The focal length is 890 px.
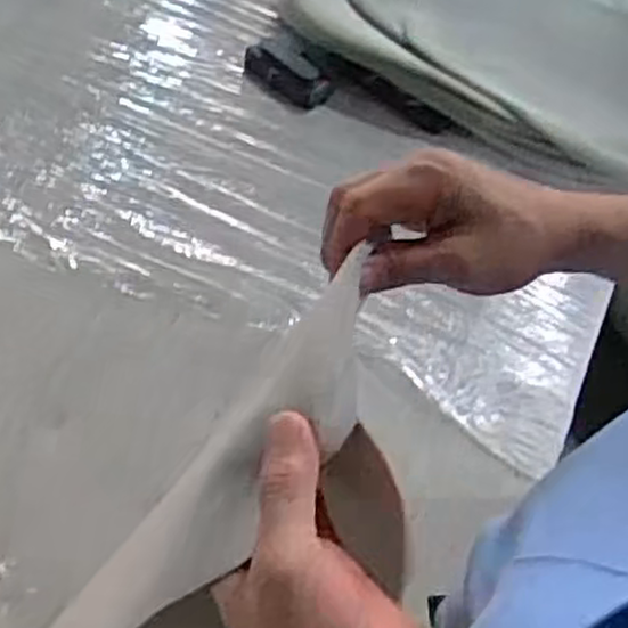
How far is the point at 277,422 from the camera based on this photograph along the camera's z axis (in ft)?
1.279

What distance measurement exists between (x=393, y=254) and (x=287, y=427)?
124mm

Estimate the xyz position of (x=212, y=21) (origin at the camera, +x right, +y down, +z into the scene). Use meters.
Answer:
(-0.120, -0.347, 1.048)

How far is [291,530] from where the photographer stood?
36.2 centimetres

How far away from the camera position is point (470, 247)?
1.519 ft

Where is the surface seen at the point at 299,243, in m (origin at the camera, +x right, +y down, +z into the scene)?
(-0.014, -0.069, 0.865)

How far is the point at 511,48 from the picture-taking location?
95.8 cm

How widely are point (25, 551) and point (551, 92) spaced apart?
672mm

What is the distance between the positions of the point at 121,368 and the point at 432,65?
18.03 inches

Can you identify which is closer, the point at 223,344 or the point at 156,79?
the point at 223,344

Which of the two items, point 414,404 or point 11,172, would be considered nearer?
point 414,404

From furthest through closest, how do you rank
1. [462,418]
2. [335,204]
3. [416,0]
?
[416,0]
[462,418]
[335,204]

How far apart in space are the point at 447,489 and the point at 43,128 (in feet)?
1.843

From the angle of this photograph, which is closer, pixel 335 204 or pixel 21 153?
pixel 335 204

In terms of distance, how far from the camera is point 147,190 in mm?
895

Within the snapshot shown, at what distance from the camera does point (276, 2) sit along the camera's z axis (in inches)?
41.18

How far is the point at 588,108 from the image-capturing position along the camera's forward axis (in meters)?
0.924

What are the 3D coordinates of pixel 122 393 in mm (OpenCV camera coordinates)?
(-170, 71, 805)

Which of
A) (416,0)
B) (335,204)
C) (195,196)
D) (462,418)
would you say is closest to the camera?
(335,204)

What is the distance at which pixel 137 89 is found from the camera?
969 mm

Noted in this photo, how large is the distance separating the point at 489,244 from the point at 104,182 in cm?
53.9

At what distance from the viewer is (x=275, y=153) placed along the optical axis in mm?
926

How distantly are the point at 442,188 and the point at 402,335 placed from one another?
34.6 centimetres
